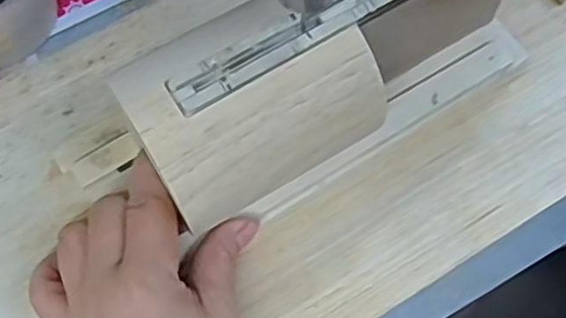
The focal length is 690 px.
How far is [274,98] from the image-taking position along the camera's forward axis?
274 mm

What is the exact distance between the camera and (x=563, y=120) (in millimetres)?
362

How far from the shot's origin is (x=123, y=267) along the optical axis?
0.27 meters

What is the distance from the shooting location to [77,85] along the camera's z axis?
372 millimetres

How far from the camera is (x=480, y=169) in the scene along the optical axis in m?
0.35

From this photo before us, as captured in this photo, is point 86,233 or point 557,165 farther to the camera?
point 557,165

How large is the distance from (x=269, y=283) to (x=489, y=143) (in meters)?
0.13

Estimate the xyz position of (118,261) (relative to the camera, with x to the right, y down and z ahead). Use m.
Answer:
(-0.066, 0.041, 0.277)

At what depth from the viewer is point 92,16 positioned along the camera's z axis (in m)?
0.43

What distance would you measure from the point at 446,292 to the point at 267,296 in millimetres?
97

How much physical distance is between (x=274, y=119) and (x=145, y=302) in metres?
0.09

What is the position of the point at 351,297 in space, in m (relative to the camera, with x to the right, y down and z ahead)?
(0.032, 0.065, 0.329)

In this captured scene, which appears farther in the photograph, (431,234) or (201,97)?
(431,234)

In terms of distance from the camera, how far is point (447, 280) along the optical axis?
35.9 cm

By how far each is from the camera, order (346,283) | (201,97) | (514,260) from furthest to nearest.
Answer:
(514,260) > (346,283) > (201,97)

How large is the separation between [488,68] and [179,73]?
0.567 ft

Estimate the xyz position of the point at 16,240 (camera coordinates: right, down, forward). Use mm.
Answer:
(-132, 40, 339)

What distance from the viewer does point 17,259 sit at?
1.098 feet

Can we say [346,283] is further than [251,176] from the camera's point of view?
Yes

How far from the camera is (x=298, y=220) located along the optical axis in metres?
0.34

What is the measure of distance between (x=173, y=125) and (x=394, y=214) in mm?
130

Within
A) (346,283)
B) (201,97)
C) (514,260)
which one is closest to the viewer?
(201,97)

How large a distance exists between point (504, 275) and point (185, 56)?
20.5cm
